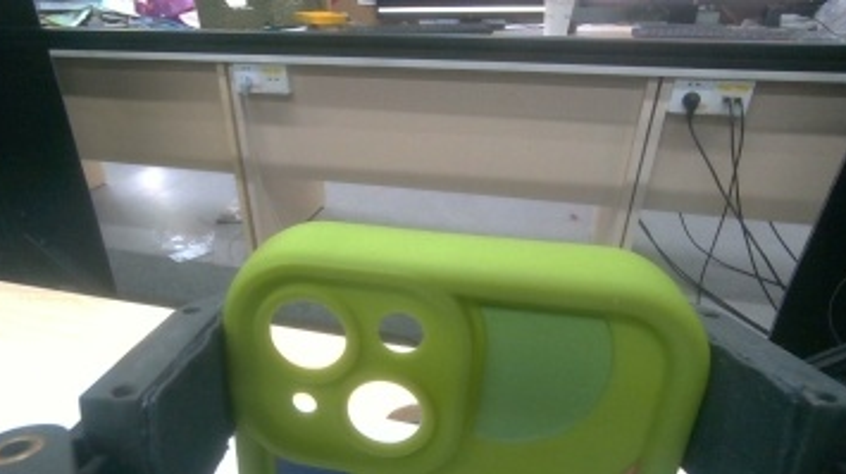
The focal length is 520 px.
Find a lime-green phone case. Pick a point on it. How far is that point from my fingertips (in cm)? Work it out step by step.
Where the fingertips would meet: at (434, 316), depth ≈ 11.2 cm
Lime-green phone case: at (468, 448), depth ≈ 8.7 cm
Forward = object depth - fingertip depth = 8.7 - 11.2 = -2.5 cm
Right of the fingertips ≈ 0.4 cm
Down from the fingertips ≈ 2.1 cm
Distance = sqrt(forward^2 + right^2 + down^2) = sqrt((-2.5)^2 + 0.4^2 + 2.1^2) = 3.3 cm
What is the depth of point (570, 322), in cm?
7.9
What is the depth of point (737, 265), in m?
1.59
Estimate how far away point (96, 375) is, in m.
0.36
